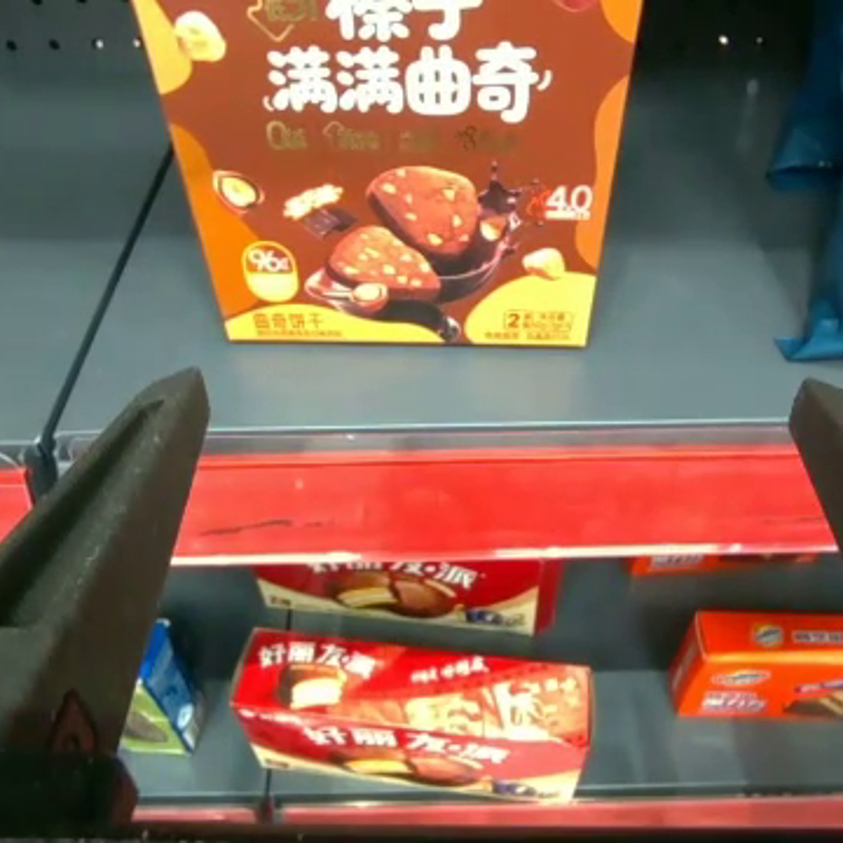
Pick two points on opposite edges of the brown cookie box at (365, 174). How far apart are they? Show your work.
True span ≈ 13.2 cm
Opposite edges: (181, 174), (612, 174)
Span in the image = 612 - 181 = 431 px
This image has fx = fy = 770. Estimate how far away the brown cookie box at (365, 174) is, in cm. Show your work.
Distance from the camera = focal length · true span / span in the image = 770 · 13.2 / 431 = 23.6 cm
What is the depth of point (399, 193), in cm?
23.8
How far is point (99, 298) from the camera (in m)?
0.314
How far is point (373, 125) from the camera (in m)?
0.221
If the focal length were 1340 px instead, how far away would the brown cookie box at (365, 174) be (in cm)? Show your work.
Distance from the camera = focal length · true span / span in the image = 1340 · 13.2 / 431 = 41.0 cm
